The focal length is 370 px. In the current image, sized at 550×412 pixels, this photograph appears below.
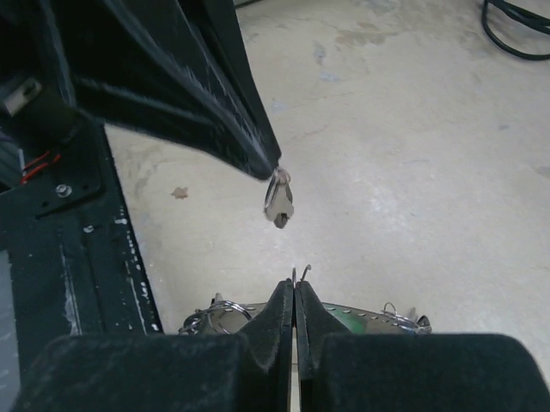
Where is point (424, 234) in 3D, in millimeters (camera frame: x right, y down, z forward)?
(130, 25, 316)

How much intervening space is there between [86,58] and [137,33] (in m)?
0.036

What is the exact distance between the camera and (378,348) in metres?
0.033

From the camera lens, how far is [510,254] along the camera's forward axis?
0.975 ft

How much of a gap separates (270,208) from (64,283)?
0.248 metres

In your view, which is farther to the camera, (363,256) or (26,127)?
(26,127)

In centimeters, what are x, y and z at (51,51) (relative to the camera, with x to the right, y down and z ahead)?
(-6.8, -4.7, 11.8)

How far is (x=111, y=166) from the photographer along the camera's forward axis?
396mm

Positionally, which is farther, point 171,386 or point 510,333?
point 510,333

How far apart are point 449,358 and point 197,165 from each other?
37.0cm

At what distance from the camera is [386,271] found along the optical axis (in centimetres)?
30.6

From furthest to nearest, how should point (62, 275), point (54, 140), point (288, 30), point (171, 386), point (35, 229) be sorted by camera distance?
point (288, 30) → point (54, 140) → point (35, 229) → point (62, 275) → point (171, 386)

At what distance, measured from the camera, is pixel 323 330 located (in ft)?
0.288

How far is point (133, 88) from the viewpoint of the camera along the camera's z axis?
0.134 meters

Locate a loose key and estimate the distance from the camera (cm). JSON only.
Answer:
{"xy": [279, 202], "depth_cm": 18.1}

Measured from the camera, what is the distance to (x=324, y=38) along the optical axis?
447 millimetres

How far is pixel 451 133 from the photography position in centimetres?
36.1

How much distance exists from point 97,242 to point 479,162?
1.203 feet
